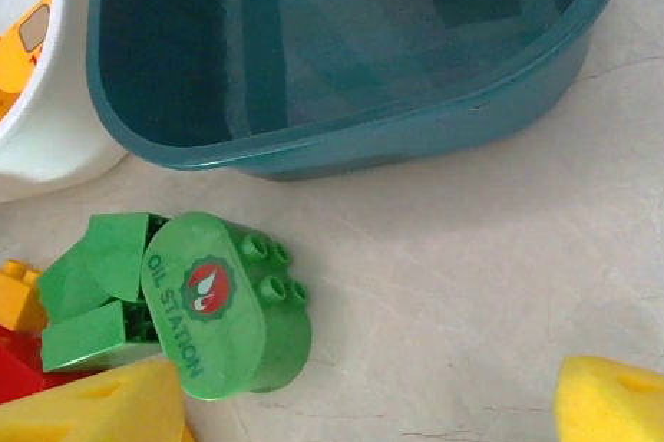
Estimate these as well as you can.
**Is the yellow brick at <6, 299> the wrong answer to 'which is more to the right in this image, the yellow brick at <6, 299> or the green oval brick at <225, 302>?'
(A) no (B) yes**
B

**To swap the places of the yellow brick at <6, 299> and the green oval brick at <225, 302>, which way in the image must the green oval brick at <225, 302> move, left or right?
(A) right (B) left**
B

